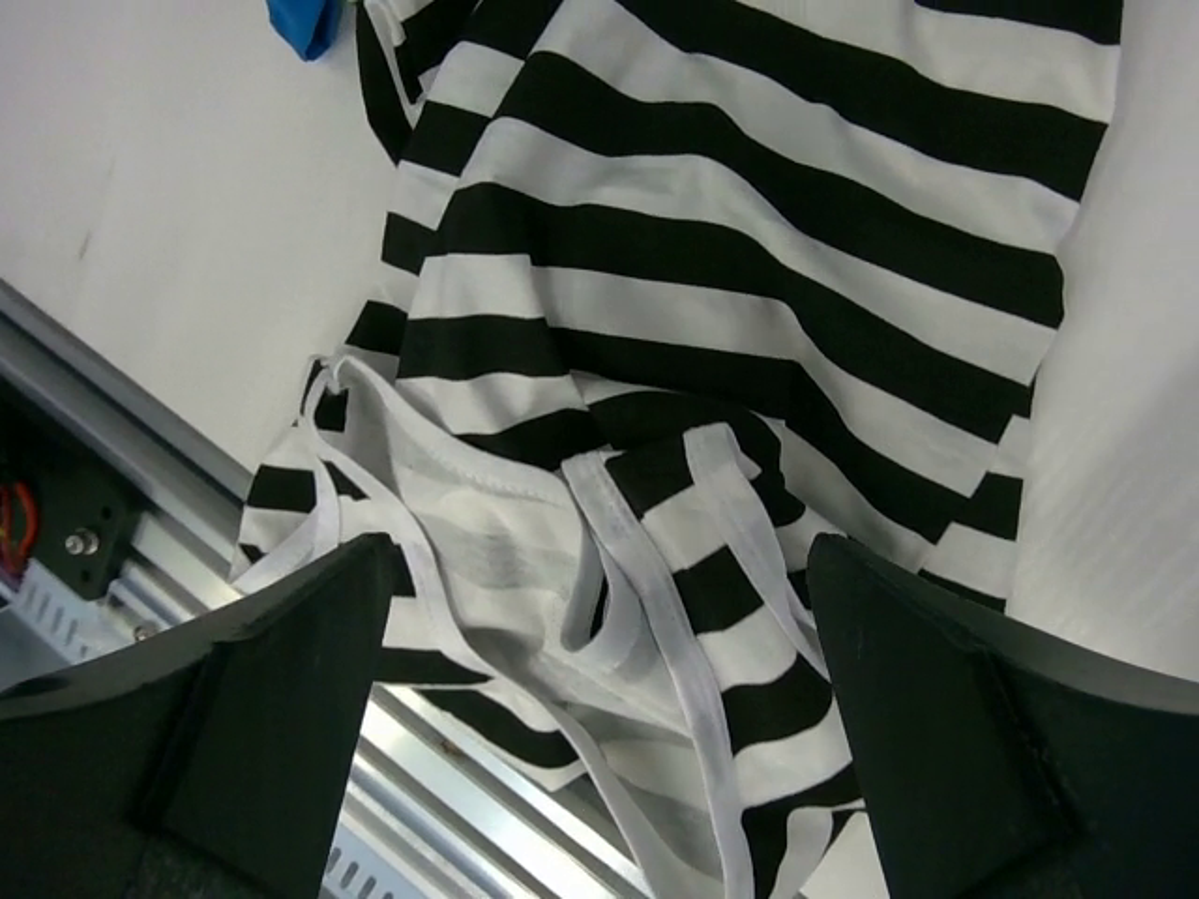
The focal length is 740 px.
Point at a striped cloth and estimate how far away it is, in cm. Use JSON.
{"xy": [772, 223], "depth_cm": 21.2}
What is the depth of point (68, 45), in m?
0.32
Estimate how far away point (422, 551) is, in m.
0.27
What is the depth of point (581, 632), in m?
0.21
